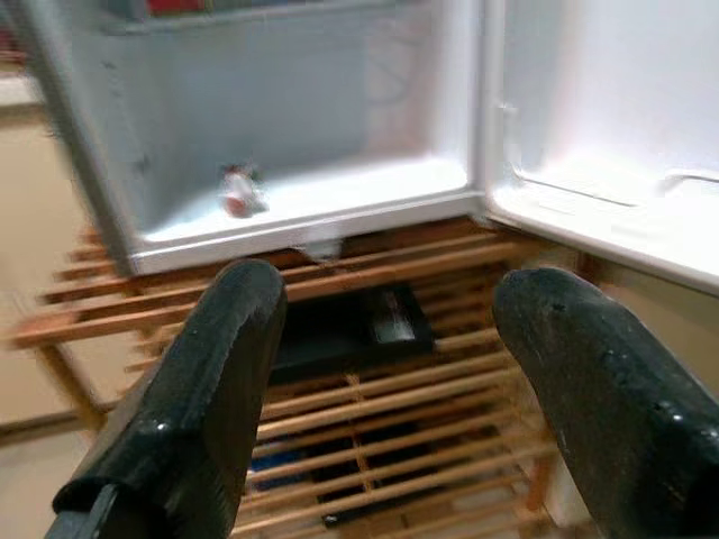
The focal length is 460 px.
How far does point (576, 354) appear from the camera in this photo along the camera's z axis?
0.072 m

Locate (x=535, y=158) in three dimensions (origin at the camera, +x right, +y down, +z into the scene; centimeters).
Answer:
(13.9, -8.6, 36.7)

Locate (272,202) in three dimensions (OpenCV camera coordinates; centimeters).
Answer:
(-10.5, -7.0, 51.6)

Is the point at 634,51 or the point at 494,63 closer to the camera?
the point at 634,51

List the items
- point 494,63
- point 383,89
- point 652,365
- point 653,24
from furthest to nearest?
1. point 383,89
2. point 494,63
3. point 653,24
4. point 652,365

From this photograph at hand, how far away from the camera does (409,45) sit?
582 mm

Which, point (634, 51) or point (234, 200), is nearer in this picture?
point (634, 51)

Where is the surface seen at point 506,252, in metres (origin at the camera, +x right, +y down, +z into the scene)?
(0.142, -0.012, 0.451)

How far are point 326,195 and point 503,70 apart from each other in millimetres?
225

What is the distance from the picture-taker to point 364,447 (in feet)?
2.092

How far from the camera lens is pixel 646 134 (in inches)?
12.98

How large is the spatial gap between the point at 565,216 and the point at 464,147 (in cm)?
18.6

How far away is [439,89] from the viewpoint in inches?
21.28

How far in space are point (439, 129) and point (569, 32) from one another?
23.4 centimetres

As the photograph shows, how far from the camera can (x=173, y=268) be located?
1.490 ft

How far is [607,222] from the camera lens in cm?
32.5

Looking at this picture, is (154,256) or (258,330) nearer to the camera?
(258,330)

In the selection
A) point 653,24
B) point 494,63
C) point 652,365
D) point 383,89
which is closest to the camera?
point 652,365

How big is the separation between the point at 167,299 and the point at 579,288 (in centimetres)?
41.2

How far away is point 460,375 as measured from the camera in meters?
0.585

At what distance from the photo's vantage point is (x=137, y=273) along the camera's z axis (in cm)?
44.8

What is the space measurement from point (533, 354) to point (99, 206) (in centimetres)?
43.1

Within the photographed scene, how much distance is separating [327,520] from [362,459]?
175mm
